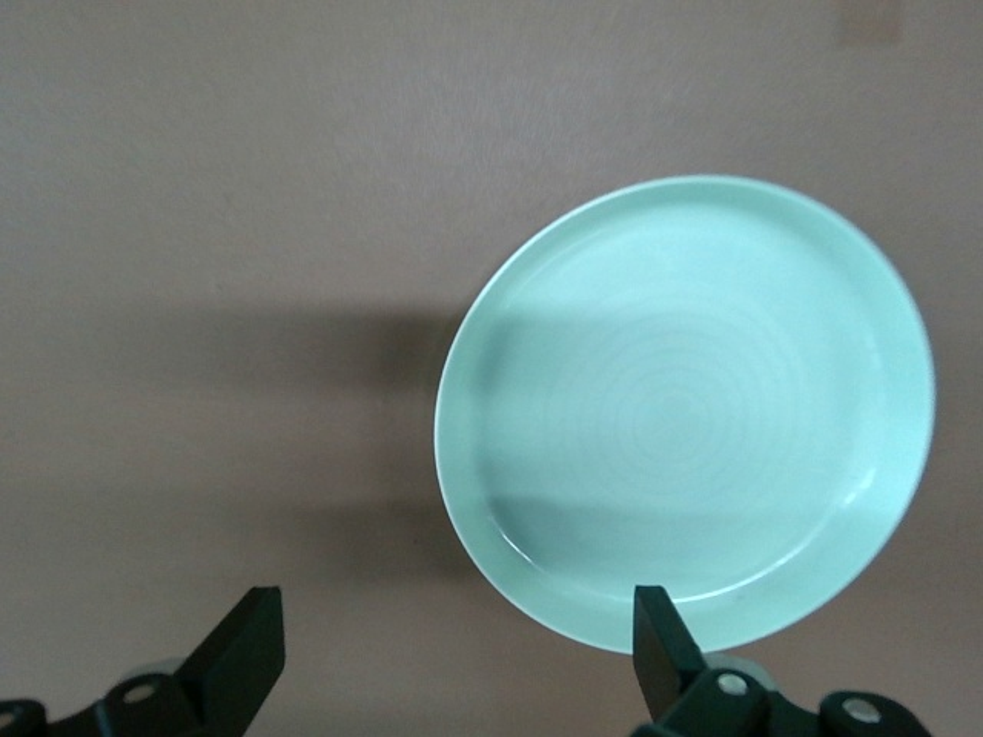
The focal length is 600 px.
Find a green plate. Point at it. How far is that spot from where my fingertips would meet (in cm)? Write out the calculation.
Where the fingertips would meet: pixel (458, 600), depth ≈ 16.4 cm
Green plate: pixel (687, 395), depth ≈ 23.5 cm
Ahead = object depth - fingertip depth = 23.5 - 16.4 = 7.1 cm
Right of the fingertips ≈ 8.6 cm
Down from the fingertips ≈ -5.4 cm
Distance = √(ahead² + right² + down²) = √(7.1² + 8.6² + (-5.4)²) = 12.4 cm
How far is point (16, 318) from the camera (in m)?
0.22
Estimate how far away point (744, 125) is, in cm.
21.6
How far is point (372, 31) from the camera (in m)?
0.21
